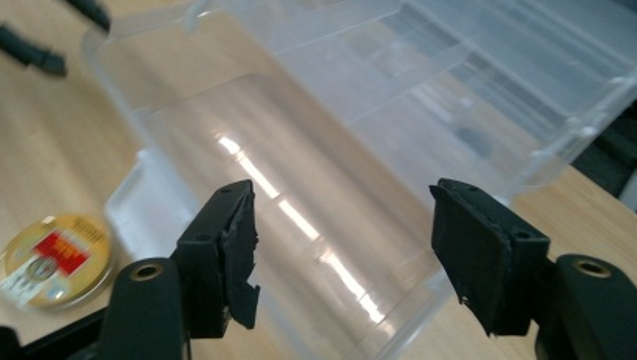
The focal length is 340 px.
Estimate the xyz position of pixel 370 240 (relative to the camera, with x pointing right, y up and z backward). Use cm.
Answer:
(4.9, -5.7, -31.7)

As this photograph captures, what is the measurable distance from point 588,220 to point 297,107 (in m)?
0.358

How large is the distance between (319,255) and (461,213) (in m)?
0.227

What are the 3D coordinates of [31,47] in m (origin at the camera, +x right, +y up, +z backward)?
(-0.188, 0.087, -0.217)

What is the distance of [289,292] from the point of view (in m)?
0.279

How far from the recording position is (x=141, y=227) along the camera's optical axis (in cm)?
23.2

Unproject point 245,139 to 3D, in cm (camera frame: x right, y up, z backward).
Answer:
(-7.7, 4.2, -35.3)

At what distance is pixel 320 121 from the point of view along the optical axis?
0.381 m

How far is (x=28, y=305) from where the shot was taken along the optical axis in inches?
8.88

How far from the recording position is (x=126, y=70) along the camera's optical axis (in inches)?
14.98

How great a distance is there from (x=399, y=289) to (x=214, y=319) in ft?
0.829

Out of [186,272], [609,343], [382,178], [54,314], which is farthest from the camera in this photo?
[382,178]

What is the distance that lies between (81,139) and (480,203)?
36.3 centimetres

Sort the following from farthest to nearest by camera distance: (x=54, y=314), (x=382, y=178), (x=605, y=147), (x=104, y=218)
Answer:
(x=605, y=147) > (x=382, y=178) > (x=104, y=218) > (x=54, y=314)

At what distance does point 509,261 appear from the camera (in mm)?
69

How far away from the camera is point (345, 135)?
0.374 m

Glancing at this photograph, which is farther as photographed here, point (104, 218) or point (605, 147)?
point (605, 147)

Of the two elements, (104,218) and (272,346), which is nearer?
(272,346)

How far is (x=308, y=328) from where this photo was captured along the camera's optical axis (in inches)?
10.47

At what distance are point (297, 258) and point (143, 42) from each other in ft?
1.083

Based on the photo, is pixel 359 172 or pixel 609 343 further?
pixel 359 172

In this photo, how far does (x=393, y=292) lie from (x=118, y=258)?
0.759 feet

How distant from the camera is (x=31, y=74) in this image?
35.5 centimetres
